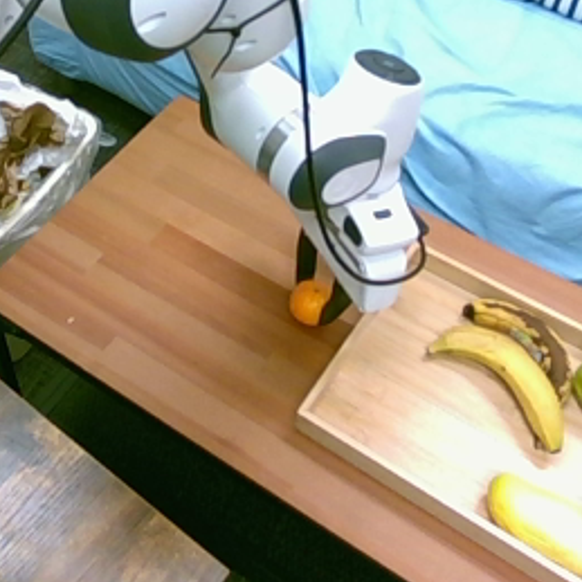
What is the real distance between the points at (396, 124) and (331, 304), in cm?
26.6
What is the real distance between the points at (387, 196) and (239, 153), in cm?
17.1
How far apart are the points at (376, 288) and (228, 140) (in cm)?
22.3
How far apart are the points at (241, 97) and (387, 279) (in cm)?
24.9
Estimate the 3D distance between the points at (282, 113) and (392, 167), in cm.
14.3
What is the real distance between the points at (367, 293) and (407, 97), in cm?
21.7
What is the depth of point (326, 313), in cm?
105.7
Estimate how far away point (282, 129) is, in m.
0.850
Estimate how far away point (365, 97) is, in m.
0.849
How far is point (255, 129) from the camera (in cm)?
86.6
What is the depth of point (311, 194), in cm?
83.6
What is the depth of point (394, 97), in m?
0.852
